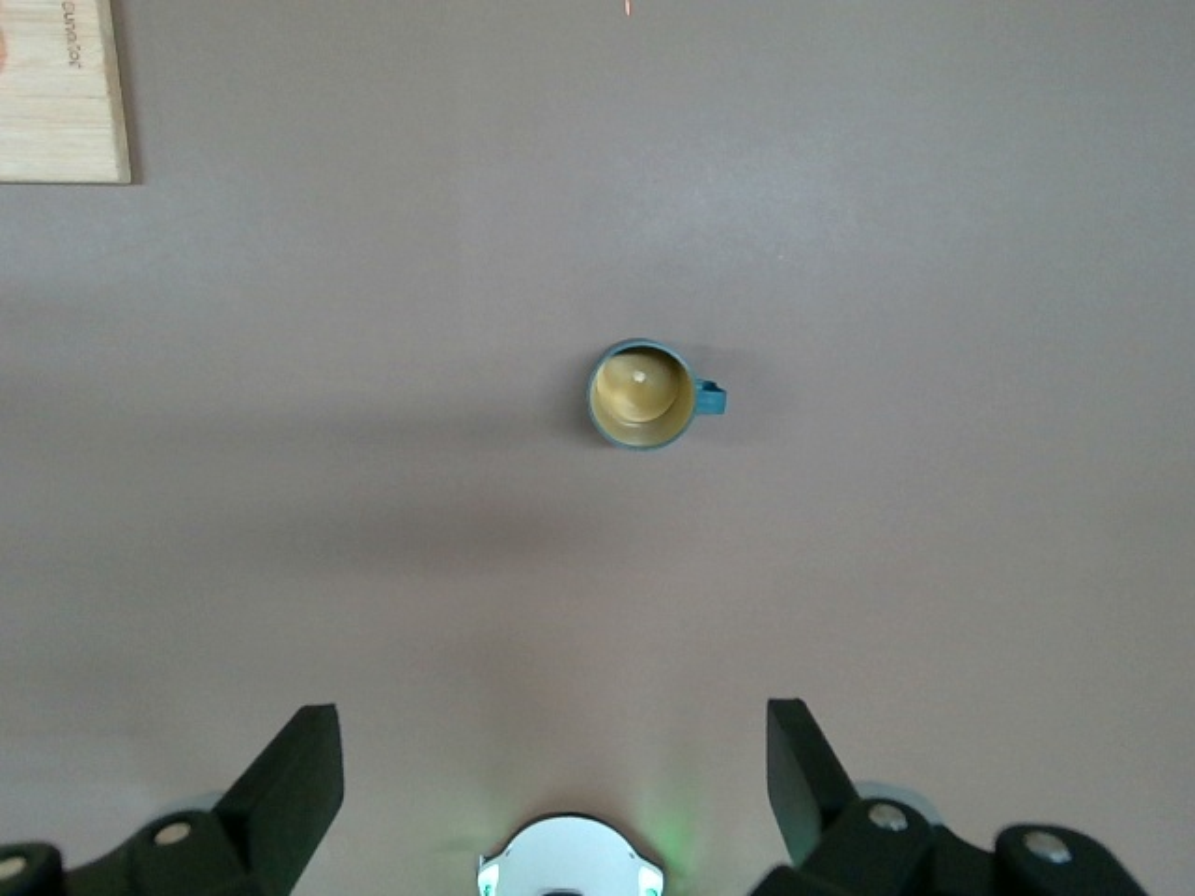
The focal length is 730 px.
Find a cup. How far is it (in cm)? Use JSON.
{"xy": [645, 391], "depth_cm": 63.0}
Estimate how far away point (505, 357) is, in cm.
63.1
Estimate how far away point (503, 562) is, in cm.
67.3
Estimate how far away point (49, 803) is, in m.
0.75
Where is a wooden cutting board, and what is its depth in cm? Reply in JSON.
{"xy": [60, 84], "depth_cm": 57.3}
